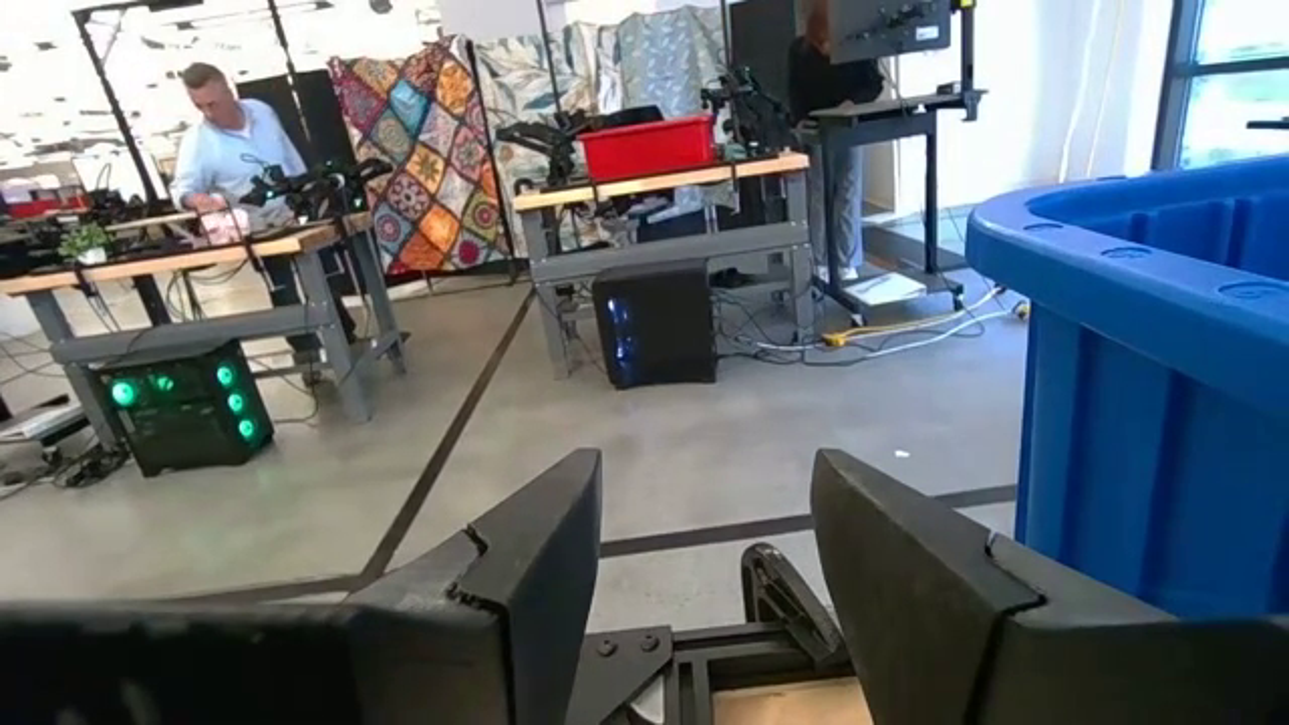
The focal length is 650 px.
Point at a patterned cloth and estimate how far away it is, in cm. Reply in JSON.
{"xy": [409, 101], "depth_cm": 464.3}
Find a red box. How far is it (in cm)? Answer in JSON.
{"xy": [659, 148], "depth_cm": 265.8}
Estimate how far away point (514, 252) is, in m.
4.956
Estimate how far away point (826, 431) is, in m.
2.224
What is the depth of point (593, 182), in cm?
268.7
